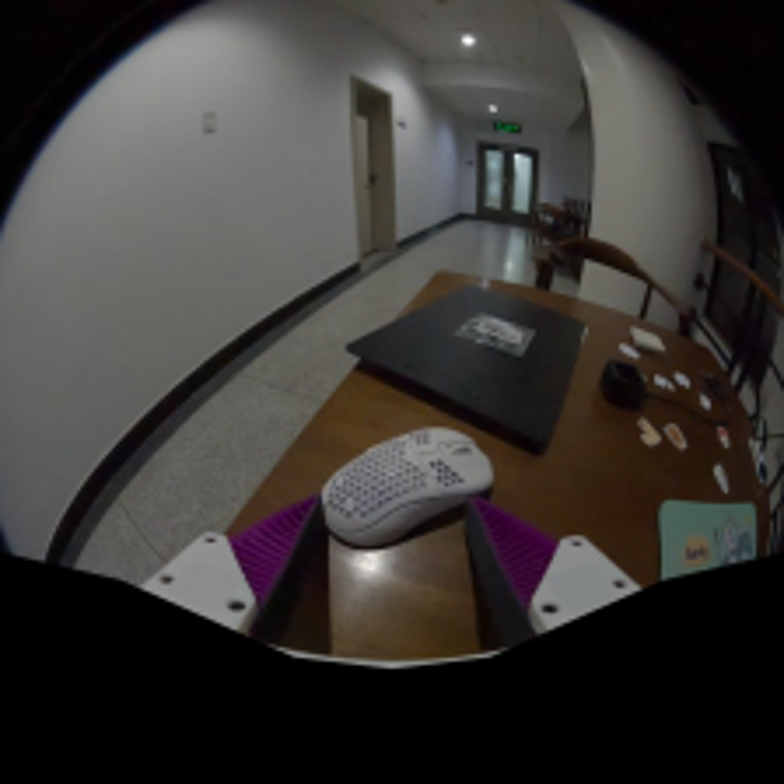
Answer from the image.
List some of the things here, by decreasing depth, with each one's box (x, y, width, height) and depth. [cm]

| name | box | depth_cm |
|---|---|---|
| glass double door | [476, 144, 63, 84] | 506.9 |
| wooden chair | [536, 203, 31, 42] | 351.0 |
| wooden chair | [536, 238, 160, 98] | 96.3 |
| black laptop | [346, 287, 238, 165] | 32.0 |
| black round object | [602, 360, 46, 50] | 26.2 |
| small paper sticker | [637, 420, 25, 28] | 23.7 |
| white computer mouse | [322, 427, 172, 119] | 18.8 |

